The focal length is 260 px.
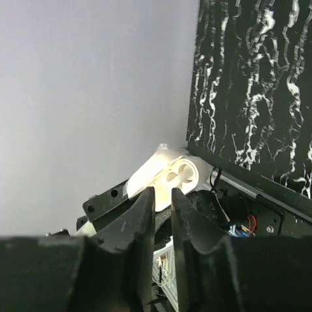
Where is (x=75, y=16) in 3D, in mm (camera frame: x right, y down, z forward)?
(-181, -315, 579)

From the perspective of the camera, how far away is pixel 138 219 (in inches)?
3.72

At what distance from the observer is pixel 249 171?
541 millimetres

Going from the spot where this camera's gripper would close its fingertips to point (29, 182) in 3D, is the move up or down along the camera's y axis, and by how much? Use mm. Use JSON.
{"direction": "down", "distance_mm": 48}

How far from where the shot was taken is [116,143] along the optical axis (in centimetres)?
72.1

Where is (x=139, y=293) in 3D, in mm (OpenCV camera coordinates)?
(-5, 38, 70)

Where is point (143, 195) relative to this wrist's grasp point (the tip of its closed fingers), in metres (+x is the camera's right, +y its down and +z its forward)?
(-0.009, -0.001, -0.023)

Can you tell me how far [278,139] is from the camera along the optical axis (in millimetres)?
466

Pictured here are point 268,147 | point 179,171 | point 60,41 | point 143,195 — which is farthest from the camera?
point 60,41

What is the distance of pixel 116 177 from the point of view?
757 mm

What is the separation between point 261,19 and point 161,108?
1.134ft

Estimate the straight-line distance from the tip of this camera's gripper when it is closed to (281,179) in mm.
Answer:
394

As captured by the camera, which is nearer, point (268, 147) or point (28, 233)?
point (268, 147)

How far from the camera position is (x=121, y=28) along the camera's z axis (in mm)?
628

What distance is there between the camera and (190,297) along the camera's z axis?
63 millimetres

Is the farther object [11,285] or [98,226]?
[98,226]

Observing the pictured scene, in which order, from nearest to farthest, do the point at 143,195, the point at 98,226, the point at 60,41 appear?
the point at 143,195
the point at 98,226
the point at 60,41

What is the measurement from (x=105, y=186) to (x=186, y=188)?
0.591 metres

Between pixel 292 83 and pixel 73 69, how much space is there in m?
0.475

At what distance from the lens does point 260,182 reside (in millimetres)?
517

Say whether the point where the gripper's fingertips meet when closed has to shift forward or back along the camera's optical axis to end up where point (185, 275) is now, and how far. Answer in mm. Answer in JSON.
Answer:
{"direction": "back", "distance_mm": 92}

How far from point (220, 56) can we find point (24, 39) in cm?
43.4

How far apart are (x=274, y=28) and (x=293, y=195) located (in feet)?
0.997

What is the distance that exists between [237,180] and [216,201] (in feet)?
0.398

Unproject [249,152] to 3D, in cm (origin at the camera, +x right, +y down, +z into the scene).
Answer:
(19.8, -0.6, 53.5)

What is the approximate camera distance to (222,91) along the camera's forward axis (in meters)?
0.593

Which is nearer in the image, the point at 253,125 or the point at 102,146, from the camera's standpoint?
the point at 253,125
